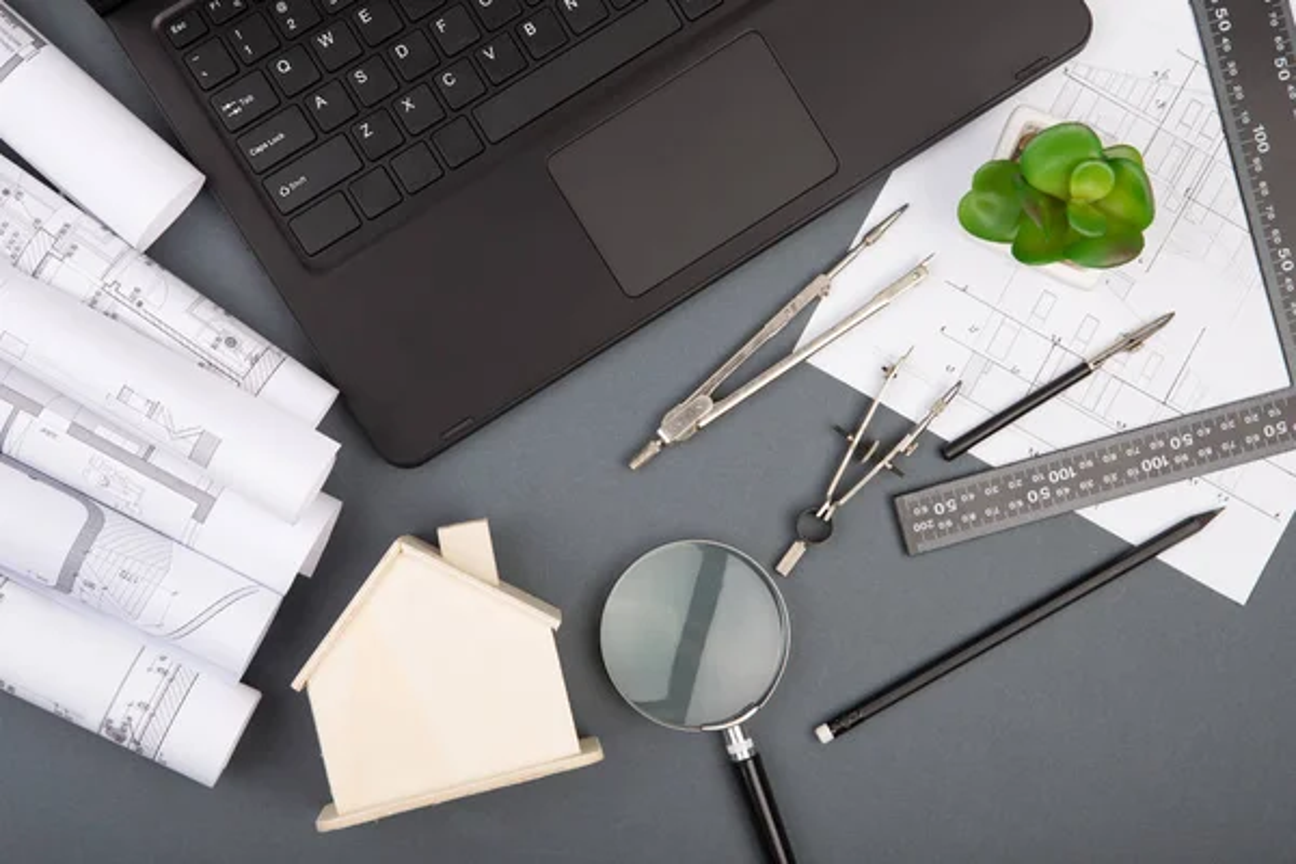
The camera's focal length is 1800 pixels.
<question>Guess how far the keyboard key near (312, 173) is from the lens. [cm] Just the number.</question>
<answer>67.1</answer>
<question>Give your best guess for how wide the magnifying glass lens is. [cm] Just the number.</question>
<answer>7.4</answer>
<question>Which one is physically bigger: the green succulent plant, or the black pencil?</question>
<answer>black pencil</answer>
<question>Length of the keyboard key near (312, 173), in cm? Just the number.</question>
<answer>3.5</answer>
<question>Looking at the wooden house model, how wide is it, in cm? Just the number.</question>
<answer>11.1</answer>
